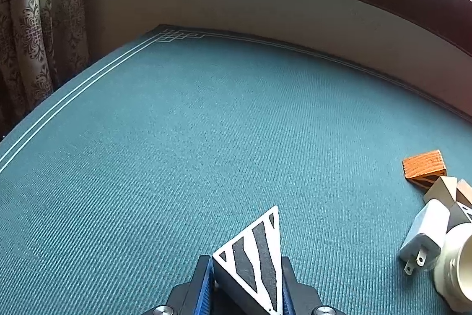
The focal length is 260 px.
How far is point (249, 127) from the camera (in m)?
0.21
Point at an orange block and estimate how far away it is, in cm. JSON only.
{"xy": [422, 170], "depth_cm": 18.9}
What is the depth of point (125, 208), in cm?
14.8
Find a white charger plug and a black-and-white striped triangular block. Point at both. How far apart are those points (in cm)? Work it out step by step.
White charger plug: at (422, 245), depth: about 12.8 cm
Black-and-white striped triangular block: at (247, 264), depth: about 10.0 cm
Gap in the image plane: about 10.8 cm
Depth gap = 12.8 - 10.0 = 2.8 cm
Total distance = sqrt(gap in the image plane^2 + depth gap^2) = sqrt(10.8^2 + 2.8^2) = 11.2 cm
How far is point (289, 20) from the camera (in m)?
0.37
